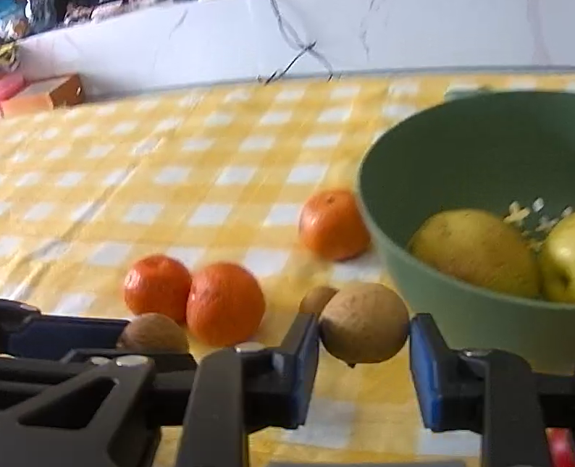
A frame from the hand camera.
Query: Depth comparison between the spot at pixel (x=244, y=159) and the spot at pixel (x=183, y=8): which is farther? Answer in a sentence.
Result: Comparing how far the spot at pixel (x=244, y=159) and the spot at pixel (x=183, y=8) are from the camera, the farther is the spot at pixel (x=183, y=8).
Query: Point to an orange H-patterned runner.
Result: I'd need a view that shows the orange H-patterned runner, and this one doesn't.
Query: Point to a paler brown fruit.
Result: (x=363, y=322)
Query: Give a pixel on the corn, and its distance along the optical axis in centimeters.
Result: The camera can't see the corn from here.
